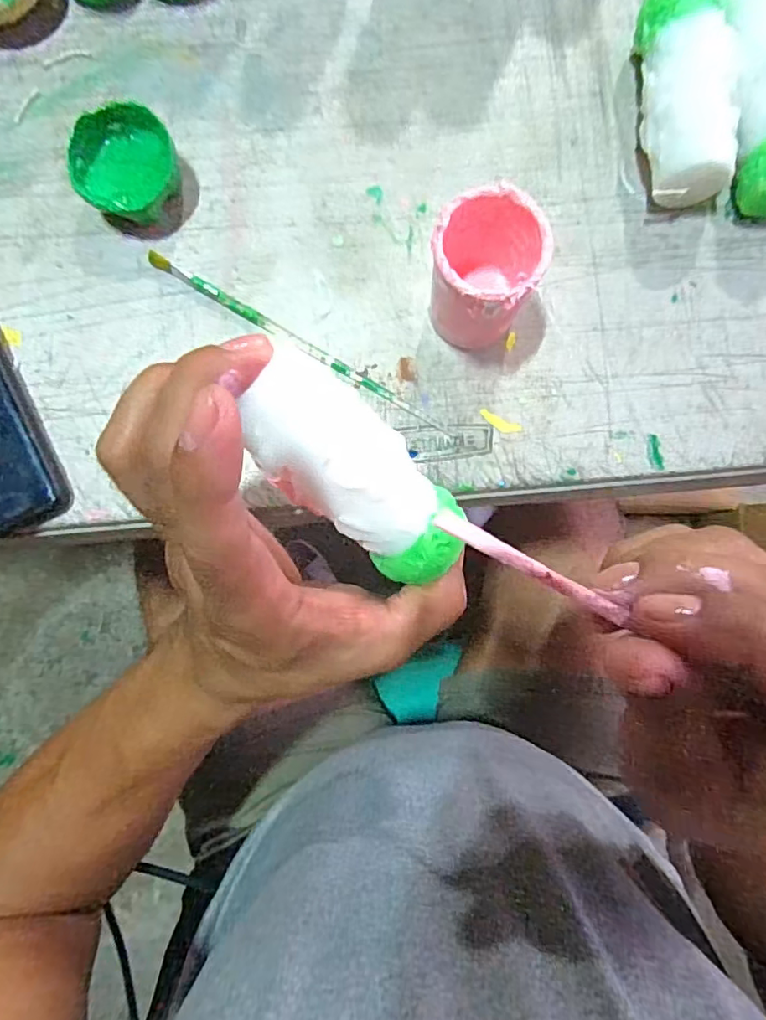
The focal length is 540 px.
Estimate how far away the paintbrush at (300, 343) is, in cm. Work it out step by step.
Edge pixels: (147, 253), (453, 436)
True span across the view ~ 19.0 cm
Span in pixels = sqrt((453 - 147)**2 + (436 - 253)**2) = 357 px
Distance from the camera = focal length * true span / span in pixels = 540 * 19.0 / 357 = 28.7 cm
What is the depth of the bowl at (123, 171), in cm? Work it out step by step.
Edge pixels: (130, 102), (130, 224)
True span across the view ~ 6.5 cm
Span in pixels = 224 - 102 = 122 px
Distance from the camera = focal length * true span / span in pixels = 540 * 6.5 / 122 = 28.8 cm
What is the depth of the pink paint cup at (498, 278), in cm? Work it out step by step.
Edge pixels: (486, 186), (486, 351)
True span across the view ~ 7.9 cm
Span in pixels = 351 - 186 = 165 px
Distance from the camera = focal length * true span / span in pixels = 540 * 7.9 / 165 = 25.9 cm
